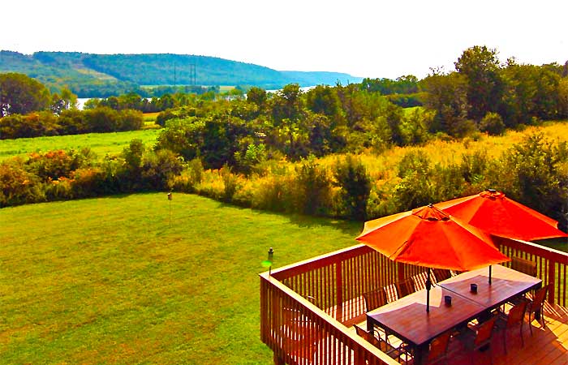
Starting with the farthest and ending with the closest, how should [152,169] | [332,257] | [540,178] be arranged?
[152,169], [540,178], [332,257]

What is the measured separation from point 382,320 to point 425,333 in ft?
1.70

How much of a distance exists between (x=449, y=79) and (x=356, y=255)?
27445mm

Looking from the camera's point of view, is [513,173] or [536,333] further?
[513,173]

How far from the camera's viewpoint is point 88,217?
16125mm

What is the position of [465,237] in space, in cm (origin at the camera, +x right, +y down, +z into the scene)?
(219, 66, 498)

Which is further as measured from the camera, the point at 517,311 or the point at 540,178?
the point at 540,178

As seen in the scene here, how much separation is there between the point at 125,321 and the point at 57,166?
16.8 metres

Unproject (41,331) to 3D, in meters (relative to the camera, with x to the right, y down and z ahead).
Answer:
(-4.54, 2.79, 7.73)

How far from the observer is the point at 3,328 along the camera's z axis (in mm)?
7879

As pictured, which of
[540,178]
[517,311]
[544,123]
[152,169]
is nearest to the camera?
[517,311]

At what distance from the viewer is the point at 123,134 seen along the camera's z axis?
147 ft

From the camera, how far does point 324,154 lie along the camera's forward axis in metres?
27.8

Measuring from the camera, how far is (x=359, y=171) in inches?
568

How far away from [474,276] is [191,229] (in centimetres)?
989

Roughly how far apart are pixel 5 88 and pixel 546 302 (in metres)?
74.4

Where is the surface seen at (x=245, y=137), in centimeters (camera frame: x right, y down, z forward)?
(-243, -284, 2603)

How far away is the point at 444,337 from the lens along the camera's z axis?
4.71 meters

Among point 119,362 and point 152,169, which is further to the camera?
point 152,169

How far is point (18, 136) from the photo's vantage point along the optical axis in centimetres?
3962

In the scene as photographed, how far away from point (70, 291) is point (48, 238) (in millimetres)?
5124

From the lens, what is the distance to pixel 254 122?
27.3m

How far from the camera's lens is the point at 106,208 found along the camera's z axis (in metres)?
17.5
